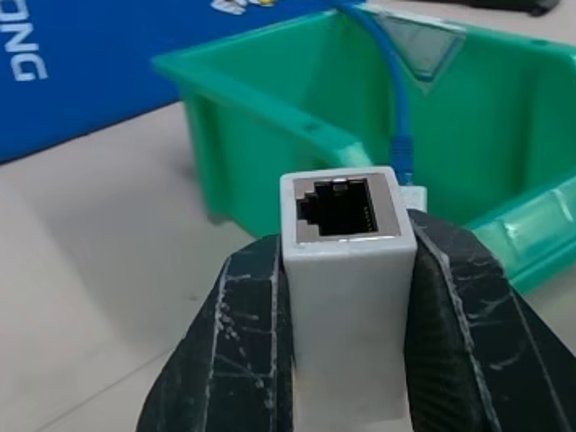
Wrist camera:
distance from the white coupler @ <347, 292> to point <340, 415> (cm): 2.6
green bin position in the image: <560, 206>
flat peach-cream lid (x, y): No flat peach-cream lid in this image.
